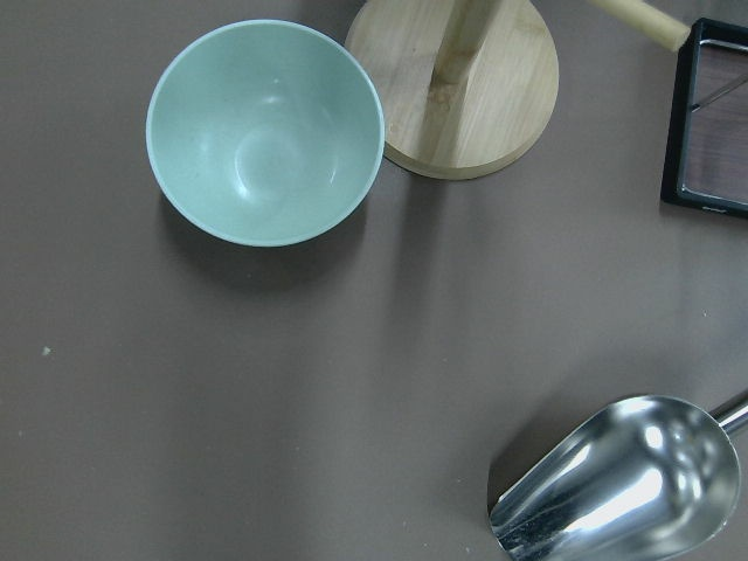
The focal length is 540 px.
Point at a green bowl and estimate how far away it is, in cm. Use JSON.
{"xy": [263, 127], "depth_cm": 35.7}
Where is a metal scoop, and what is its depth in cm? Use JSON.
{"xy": [620, 479], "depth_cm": 33.4}
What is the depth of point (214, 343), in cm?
35.0
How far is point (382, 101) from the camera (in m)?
0.366
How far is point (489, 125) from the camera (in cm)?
36.8
